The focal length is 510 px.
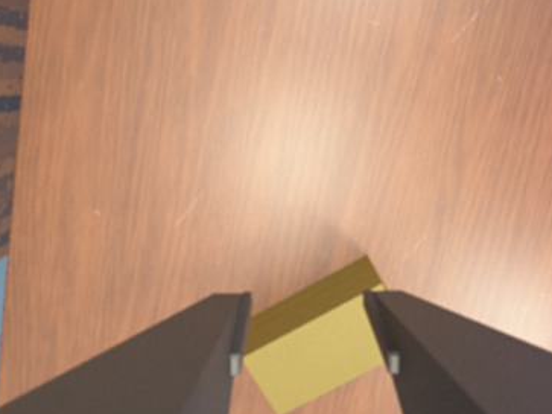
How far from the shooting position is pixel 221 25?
13.83 inches

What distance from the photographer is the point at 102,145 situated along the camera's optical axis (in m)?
0.37

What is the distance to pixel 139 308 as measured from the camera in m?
0.40

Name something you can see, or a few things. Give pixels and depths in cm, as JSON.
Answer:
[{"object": "block", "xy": [314, 338], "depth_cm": 34.4}]

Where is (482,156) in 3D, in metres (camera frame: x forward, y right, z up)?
(0.371, 0.153, 0.038)

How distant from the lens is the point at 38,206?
1.263 feet

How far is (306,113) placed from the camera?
365mm

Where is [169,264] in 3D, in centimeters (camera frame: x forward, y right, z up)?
(39.5, -8.2, -4.4)

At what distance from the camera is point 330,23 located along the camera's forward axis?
350mm

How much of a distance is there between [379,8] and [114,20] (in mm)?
185

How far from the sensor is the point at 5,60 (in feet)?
2.67

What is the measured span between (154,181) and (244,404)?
197mm

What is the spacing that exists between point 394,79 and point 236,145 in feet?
0.40

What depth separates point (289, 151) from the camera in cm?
37.2
